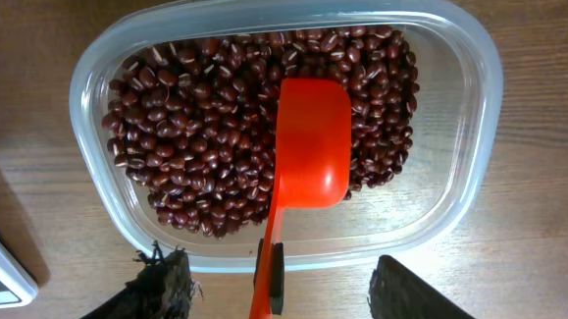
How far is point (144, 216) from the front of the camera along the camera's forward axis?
14.9cm

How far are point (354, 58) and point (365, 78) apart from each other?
11 mm

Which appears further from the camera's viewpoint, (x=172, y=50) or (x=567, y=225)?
(x=567, y=225)

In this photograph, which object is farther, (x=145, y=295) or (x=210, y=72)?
(x=210, y=72)

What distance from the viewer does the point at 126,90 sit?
12.1cm

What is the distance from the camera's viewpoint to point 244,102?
133 millimetres

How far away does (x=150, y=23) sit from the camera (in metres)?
0.10

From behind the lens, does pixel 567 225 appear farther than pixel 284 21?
Yes

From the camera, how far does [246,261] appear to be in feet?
0.51

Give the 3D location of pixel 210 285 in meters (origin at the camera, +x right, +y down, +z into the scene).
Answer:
(-0.062, 0.106, 0.271)

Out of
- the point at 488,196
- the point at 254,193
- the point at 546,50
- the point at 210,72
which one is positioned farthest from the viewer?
the point at 488,196

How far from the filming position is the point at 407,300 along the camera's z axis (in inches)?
2.76

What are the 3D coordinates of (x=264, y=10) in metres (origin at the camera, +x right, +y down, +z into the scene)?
(-0.006, -0.048, 0.101)

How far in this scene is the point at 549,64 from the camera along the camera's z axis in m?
0.18

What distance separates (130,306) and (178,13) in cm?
8.6

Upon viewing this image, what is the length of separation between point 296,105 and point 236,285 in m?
0.20

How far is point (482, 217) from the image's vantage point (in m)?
0.24

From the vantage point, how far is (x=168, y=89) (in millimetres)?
123

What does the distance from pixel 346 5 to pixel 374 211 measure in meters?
0.17

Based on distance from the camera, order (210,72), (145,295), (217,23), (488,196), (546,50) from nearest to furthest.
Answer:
(145,295)
(217,23)
(210,72)
(546,50)
(488,196)

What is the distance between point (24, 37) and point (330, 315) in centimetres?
30.4

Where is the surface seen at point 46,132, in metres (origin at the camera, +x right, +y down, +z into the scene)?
(-0.151, -0.017, 0.202)

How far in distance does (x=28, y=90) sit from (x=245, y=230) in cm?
15.5
